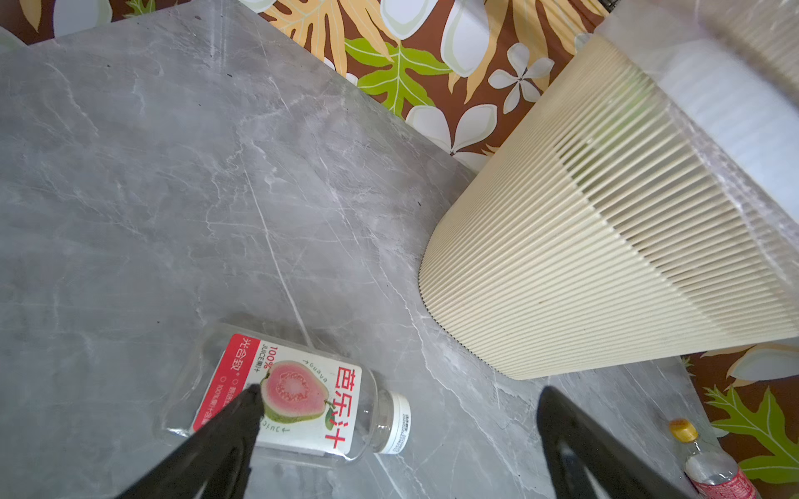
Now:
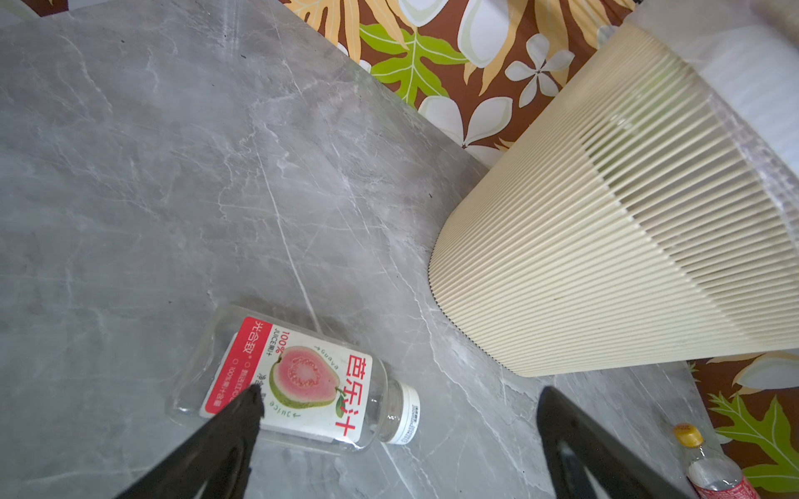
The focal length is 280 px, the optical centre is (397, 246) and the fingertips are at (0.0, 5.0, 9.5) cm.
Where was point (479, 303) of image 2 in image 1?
[469, 308]
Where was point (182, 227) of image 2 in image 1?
[170, 246]
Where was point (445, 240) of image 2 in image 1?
[434, 247]
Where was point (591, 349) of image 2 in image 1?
[580, 349]
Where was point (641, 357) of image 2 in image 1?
[628, 356]
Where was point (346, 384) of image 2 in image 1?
[336, 396]
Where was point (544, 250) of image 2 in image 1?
[527, 254]
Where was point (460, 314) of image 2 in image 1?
[451, 320]
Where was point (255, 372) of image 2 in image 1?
[242, 389]
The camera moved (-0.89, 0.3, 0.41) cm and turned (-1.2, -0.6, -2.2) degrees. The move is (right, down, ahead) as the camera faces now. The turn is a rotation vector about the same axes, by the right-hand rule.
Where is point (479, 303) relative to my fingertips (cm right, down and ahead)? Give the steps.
Same point in image 1: (469, 308)
Lens distortion: small, but non-square pixels can throw off triangulation
Estimated depth ≈ 28.4 cm
Right of the camera ≈ 8.3 cm
Down from the camera ≈ 5.4 cm
Offset = (right, down, depth) - fingertips = (8.3, 5.4, 28.4) - (0.0, 5.0, 9.5) = (8.3, 0.4, 18.9) cm
Between the fingers? no
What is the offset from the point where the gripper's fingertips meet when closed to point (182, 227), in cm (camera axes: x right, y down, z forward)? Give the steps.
Same point in image 1: (170, 246)
Lens distortion: small
With the camera's turn undone = (170, 246) rotated by (1.2, 0.6, 2.2) degrees = (175, 232)
Disparity in x = 175 - 182 = -7 px, too small to triangulate
Estimated depth ≈ 22.5 cm
Right of the camera = (x - centre x) × depth / focal length = (182 - 397) × 22.5 / 280 = -17.3 cm
Down from the camera = (y - centre y) × depth / focal length = (227 - 246) × 22.5 / 280 = -1.5 cm
Offset = (right, down, depth) - fingertips = (-17.3, -1.5, 22.5) - (0.0, 5.0, 9.5) = (-17.3, -6.5, 13.0) cm
Between the fingers? no
